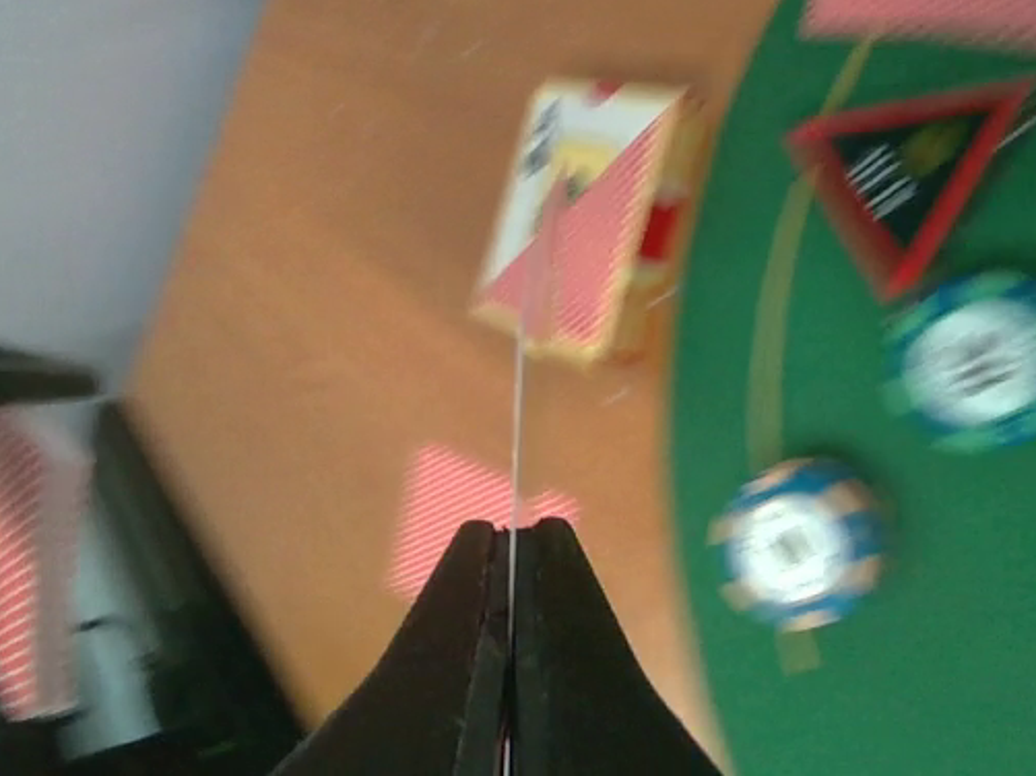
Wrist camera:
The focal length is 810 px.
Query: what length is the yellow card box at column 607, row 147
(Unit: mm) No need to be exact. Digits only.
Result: 95
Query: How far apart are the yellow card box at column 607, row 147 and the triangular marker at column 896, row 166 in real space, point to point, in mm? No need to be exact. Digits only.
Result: 92
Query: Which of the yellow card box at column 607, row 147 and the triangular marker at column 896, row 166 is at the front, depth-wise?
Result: triangular marker
